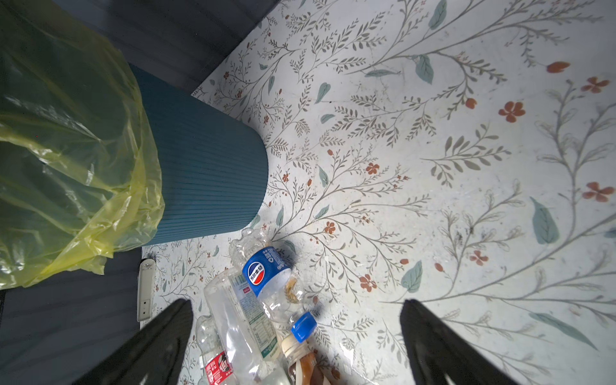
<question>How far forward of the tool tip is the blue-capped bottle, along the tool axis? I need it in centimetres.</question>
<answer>13.9cm</answer>
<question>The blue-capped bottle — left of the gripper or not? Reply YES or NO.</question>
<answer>YES</answer>
